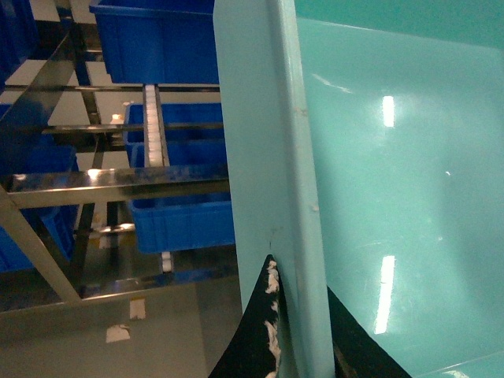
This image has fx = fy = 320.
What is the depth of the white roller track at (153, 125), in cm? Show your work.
Physical size ≈ 3.8 cm
Edge pixels: (143, 126), (163, 125)
Size in the image = √((163 − 143)² + (126 − 125)²) = 20 px
Distance = focal length × physical size / size in the image = 320 × 3.8 / 20 = 60.8 cm
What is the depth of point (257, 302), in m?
0.071
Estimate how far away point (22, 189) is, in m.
0.441
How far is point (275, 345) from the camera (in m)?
0.064
